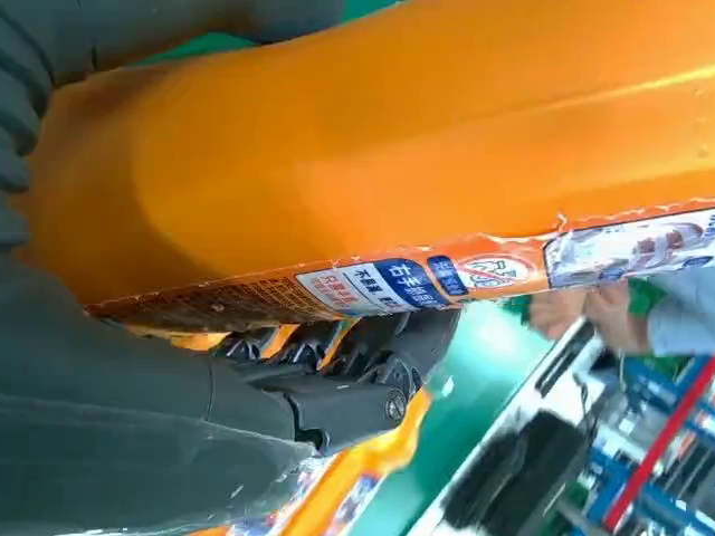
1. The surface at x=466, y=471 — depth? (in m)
The surface at x=466, y=471 has a depth from the camera of 0.833 m.
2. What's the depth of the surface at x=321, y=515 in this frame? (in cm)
In this image, the depth of the surface at x=321, y=515 is roughly 42.6 cm.
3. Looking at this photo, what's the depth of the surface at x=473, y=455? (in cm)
The distance from the camera to the surface at x=473, y=455 is 83.8 cm.
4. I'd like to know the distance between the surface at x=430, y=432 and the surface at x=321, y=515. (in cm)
In the real scene, the surface at x=430, y=432 and the surface at x=321, y=515 are separated by 28.7 cm, point to point.
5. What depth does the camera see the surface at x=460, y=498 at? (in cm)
The surface at x=460, y=498 has a depth from the camera of 80.4 cm.
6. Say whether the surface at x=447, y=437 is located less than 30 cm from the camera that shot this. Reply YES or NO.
NO
